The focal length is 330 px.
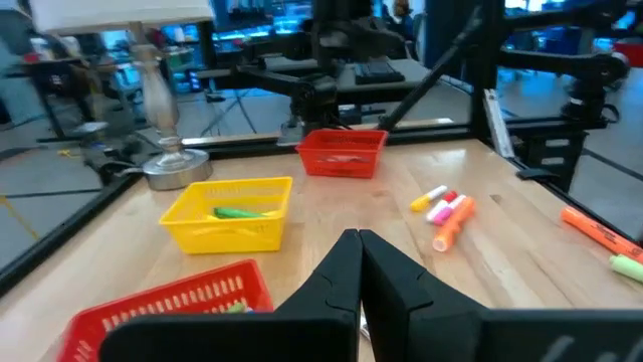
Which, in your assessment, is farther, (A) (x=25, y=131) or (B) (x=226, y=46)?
(A) (x=25, y=131)

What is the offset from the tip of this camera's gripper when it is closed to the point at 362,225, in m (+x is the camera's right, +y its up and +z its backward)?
(0.043, -0.039, -0.345)

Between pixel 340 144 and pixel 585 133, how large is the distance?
55.5 cm

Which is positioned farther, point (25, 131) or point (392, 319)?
point (25, 131)

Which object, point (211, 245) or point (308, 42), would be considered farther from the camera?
point (308, 42)

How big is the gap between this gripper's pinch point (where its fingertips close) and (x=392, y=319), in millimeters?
43

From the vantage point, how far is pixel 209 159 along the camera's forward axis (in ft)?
2.201

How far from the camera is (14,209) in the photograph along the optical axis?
8.032 feet

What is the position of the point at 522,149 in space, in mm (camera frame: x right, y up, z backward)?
(445, 78, -722)

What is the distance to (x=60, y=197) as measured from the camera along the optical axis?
258.6cm

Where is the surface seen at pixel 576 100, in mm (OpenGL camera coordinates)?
(563, 188, -719)

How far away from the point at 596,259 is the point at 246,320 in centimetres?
45.2

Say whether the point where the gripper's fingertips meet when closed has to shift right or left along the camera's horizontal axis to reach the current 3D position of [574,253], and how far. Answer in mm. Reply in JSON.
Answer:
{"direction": "right", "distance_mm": 276}

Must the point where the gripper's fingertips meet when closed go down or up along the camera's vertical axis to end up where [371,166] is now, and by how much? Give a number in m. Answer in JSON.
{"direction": "up", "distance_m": 0.051}

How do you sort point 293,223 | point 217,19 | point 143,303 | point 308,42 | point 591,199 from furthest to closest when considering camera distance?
point 591,199
point 217,19
point 308,42
point 293,223
point 143,303

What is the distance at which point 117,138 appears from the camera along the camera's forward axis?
2.893 meters

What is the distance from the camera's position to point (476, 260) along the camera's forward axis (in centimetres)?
37.2

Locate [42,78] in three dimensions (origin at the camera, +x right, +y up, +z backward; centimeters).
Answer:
(-298.7, 111.9, -341.6)

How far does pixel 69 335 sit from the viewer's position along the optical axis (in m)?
0.252

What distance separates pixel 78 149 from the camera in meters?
3.494

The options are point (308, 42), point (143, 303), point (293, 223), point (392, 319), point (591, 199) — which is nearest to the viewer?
point (392, 319)

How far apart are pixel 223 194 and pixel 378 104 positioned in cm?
70.2

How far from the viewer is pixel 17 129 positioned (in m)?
3.866

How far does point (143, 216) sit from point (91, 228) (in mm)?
75

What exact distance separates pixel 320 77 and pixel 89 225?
1.664 ft

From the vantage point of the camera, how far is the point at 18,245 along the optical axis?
1.968 m

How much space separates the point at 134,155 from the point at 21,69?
85.58 inches
